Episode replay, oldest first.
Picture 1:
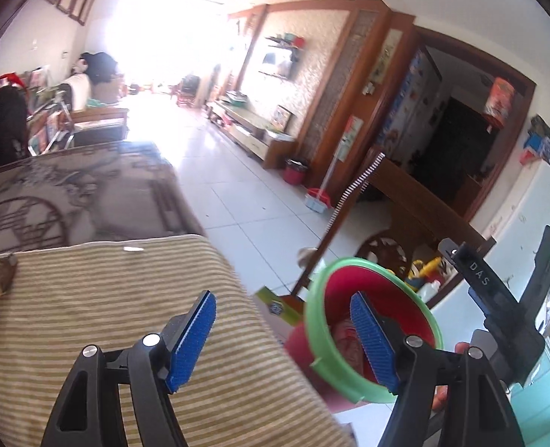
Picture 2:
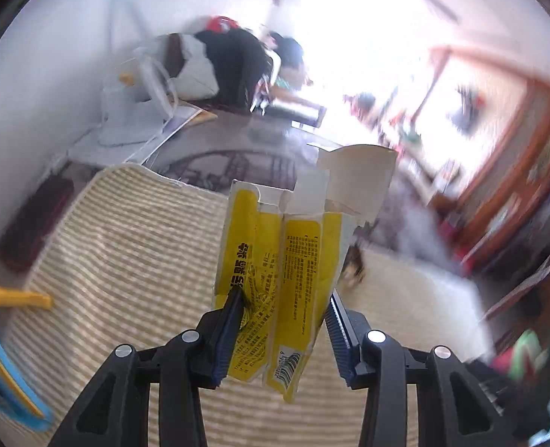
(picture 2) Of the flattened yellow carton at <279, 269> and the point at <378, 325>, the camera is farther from the point at <378, 325>.
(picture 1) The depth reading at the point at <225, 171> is 8 feet.
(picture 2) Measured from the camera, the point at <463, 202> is 7 feet away.
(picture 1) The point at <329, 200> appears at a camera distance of 7 feet.
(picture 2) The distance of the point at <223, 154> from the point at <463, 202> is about 9 feet.
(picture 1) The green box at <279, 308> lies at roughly 2 feet from the camera.
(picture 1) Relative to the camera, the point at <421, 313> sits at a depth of 1 foot.
